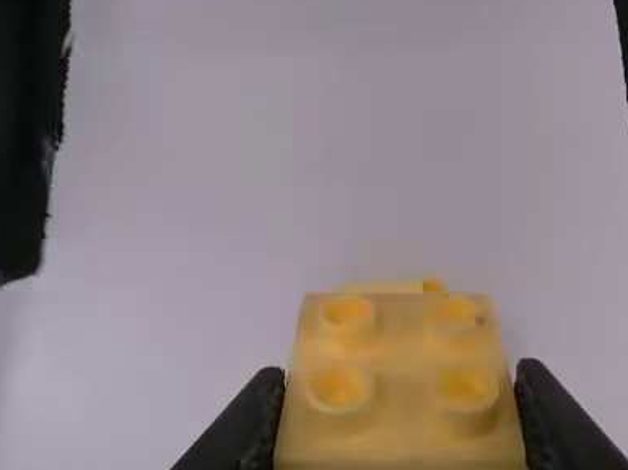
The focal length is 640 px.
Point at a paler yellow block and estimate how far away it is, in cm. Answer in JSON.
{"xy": [399, 449], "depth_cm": 7.8}
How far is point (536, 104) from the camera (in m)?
0.334
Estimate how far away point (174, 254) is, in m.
0.312
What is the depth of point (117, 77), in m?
0.361
